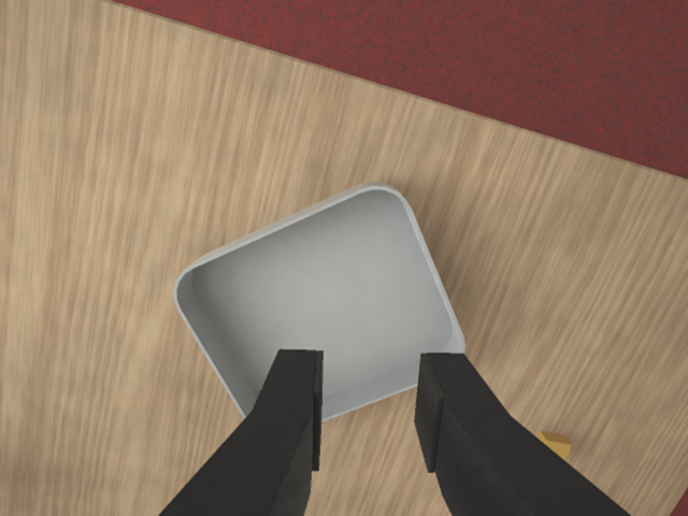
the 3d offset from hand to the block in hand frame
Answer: Right: 16.7 cm / down: 17.7 cm / forward: 18.3 cm.
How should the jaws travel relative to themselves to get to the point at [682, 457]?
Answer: Right: 28.2 cm / down: 20.1 cm / forward: 19.2 cm.
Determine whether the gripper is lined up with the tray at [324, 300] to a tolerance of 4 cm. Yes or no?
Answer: No.
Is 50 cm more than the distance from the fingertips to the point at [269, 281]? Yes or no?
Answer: Yes.
